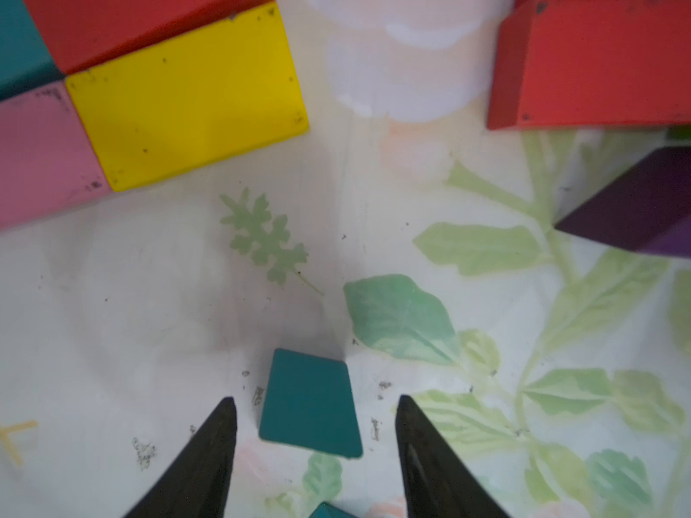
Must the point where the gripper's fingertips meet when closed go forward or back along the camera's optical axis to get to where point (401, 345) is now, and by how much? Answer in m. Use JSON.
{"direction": "forward", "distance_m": 0.023}

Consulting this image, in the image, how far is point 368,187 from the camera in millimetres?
101

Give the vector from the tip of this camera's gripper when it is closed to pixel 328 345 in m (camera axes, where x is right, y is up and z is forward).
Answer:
(0.001, 0.016, 0.020)

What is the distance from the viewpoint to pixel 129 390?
112 millimetres

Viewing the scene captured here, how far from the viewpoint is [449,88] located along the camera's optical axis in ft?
0.31

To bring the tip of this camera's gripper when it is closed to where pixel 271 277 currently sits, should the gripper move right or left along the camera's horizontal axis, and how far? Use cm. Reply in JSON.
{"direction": "left", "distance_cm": 1.9}

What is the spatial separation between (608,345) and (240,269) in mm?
150

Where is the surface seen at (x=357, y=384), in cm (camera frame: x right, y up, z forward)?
(0.4, -4.8, 12.3)

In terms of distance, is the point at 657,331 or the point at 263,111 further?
the point at 657,331

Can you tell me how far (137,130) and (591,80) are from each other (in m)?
0.13

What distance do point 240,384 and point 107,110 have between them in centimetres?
9.9

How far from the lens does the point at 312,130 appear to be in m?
0.09

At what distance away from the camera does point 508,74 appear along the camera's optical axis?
0.09 meters

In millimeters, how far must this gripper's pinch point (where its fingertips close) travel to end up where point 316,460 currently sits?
51

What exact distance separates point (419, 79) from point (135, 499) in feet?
0.66

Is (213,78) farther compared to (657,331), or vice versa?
(657,331)

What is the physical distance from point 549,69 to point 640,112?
1.20 inches

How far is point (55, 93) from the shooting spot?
6.9 centimetres

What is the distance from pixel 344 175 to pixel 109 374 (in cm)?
11.8

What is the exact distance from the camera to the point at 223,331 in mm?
110

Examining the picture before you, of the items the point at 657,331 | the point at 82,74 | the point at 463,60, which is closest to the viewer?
the point at 82,74

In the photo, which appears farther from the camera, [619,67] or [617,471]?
[617,471]

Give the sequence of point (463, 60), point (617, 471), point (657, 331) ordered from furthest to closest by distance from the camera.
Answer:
point (617, 471), point (657, 331), point (463, 60)

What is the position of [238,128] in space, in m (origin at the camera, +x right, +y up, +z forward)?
(-0.030, 0.034, 0.078)

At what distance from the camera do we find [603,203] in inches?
4.13

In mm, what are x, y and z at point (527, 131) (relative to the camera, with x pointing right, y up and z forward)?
(60, 40, 102)

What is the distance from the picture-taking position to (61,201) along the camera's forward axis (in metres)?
0.08
